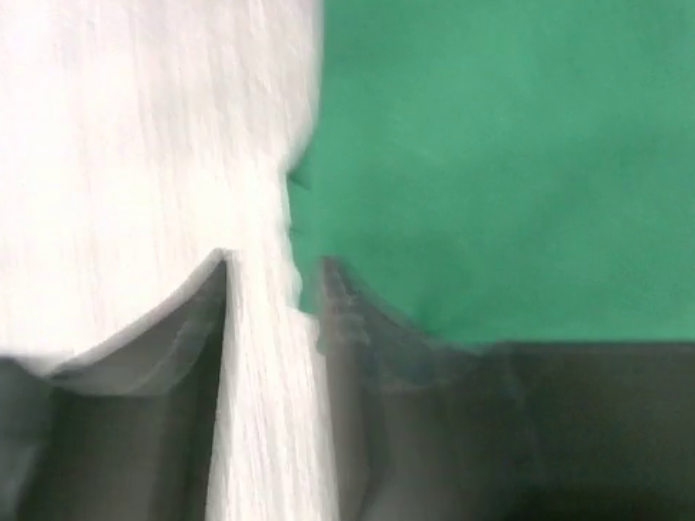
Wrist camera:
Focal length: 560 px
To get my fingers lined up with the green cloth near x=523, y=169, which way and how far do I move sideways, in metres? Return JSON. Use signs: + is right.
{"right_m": 0.096}
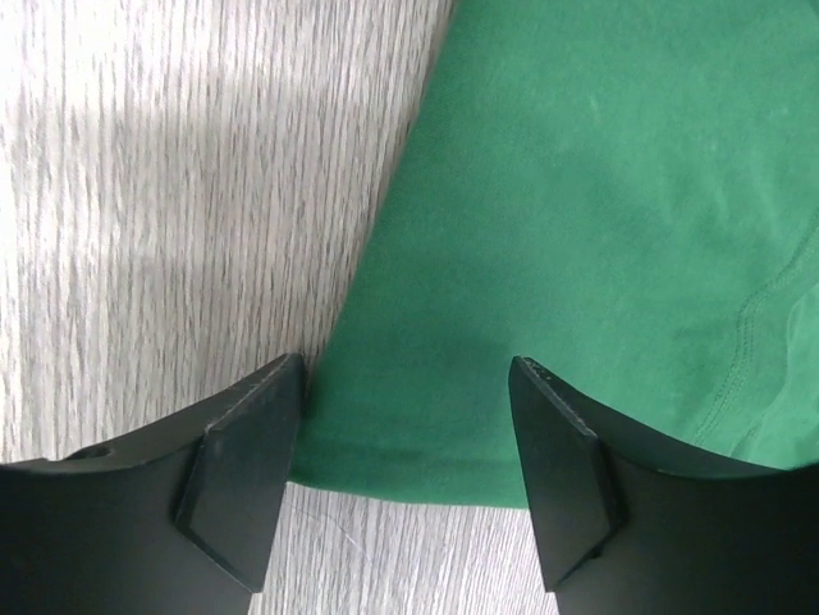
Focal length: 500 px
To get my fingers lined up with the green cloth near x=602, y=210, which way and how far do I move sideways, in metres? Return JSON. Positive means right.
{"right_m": 0.069}
